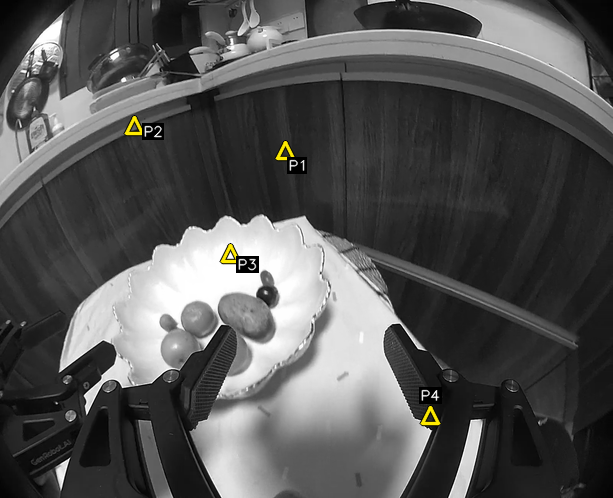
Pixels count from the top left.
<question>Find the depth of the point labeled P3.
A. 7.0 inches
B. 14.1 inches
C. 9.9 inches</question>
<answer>B.</answer>
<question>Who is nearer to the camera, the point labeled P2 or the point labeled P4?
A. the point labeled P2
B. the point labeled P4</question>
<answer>B.</answer>
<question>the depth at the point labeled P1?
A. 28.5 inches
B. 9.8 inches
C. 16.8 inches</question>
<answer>C.</answer>
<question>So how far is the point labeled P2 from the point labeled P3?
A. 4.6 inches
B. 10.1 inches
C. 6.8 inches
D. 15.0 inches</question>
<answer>D.</answer>
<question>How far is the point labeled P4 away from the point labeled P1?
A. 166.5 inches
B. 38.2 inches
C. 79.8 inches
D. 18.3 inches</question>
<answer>D.</answer>
